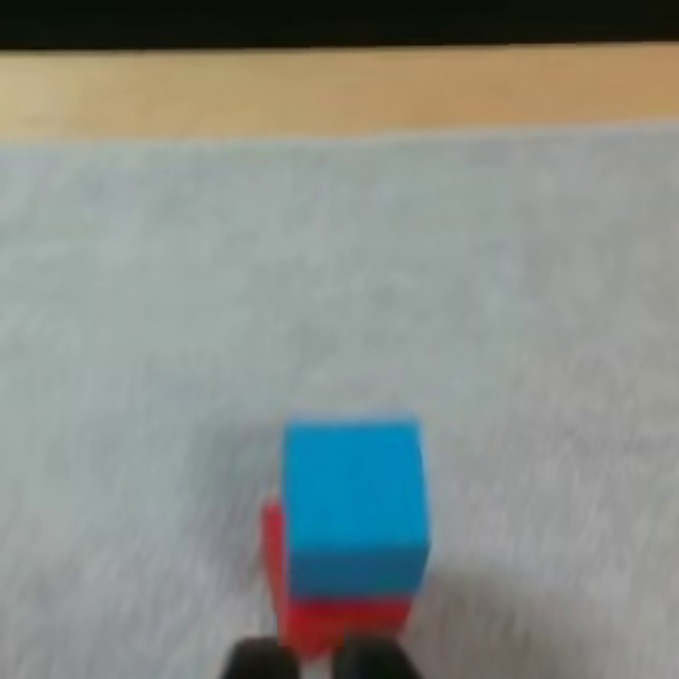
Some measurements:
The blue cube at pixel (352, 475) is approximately 4 centimeters in width.
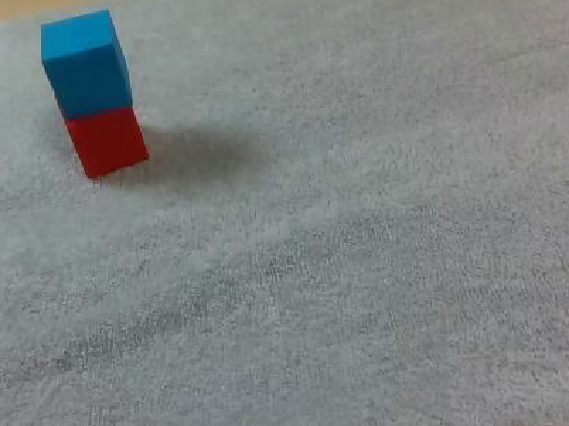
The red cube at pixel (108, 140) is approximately 4 centimeters in width.
